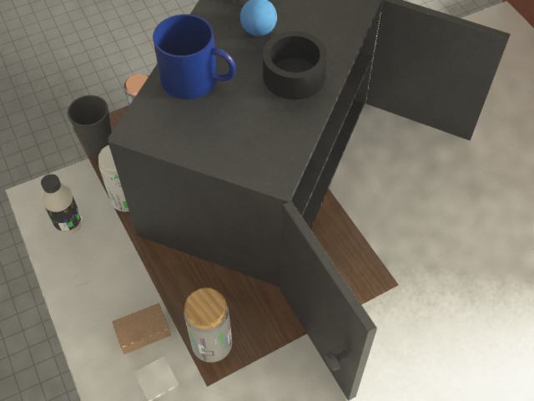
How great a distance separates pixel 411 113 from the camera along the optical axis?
1406 millimetres

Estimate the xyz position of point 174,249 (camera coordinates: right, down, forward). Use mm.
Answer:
(-162, 86, 1267)

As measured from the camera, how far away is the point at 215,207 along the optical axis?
1090 mm

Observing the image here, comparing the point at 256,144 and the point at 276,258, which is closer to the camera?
the point at 256,144

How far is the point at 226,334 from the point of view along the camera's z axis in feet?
3.59

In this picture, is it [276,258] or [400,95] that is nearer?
[276,258]

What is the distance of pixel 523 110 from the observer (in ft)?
4.72

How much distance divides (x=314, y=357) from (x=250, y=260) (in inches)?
7.38

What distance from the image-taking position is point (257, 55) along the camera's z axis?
3.775 ft

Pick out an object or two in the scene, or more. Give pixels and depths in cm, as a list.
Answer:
- tile (156, 378): 113.1 cm
- box (141, 328): 115.4 cm

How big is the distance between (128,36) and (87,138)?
4.977 ft

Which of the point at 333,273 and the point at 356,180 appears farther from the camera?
the point at 356,180

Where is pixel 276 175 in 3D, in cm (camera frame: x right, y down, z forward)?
(1.4, -3.6, 102.3)

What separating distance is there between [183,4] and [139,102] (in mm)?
1835

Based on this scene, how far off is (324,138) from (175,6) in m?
1.78

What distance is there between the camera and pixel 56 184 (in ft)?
3.88

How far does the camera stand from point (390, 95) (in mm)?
1395

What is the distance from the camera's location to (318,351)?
1157 mm
